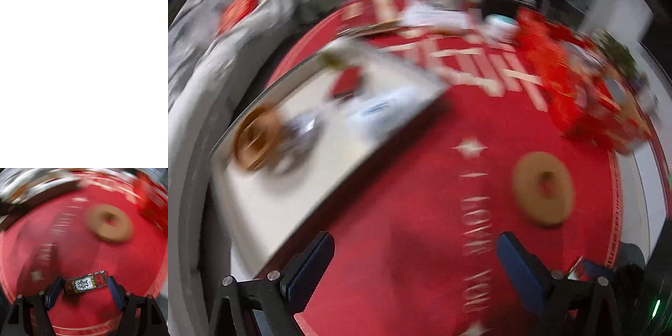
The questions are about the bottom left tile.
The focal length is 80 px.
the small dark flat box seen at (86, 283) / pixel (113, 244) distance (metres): 0.086
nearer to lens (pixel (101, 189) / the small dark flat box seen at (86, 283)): small dark flat box seen at (86, 283)
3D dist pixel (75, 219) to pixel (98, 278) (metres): 0.123
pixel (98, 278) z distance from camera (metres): 0.109
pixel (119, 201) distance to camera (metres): 0.178
